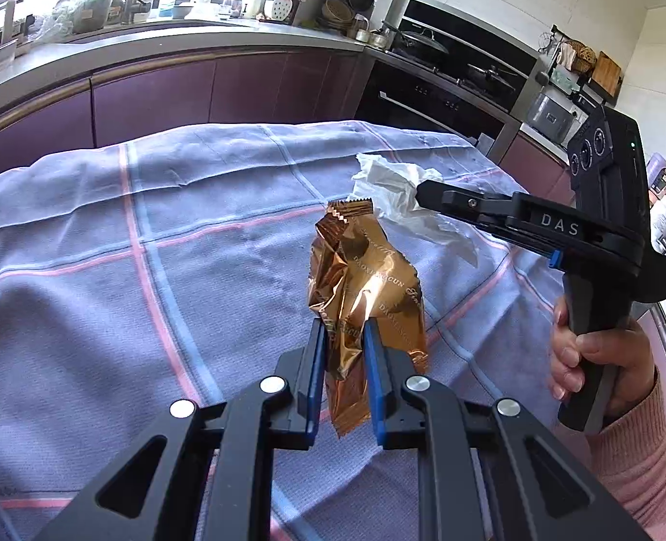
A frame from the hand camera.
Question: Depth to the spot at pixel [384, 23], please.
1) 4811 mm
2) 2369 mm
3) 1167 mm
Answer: 3) 1167 mm

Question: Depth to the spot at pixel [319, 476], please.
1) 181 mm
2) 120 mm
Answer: 2) 120 mm

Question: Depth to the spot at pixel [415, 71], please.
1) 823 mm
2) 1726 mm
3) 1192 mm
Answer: 3) 1192 mm

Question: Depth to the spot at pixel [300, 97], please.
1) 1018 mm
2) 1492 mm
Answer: 1) 1018 mm

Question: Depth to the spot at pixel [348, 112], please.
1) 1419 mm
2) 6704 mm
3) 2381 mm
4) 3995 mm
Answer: 1) 1419 mm

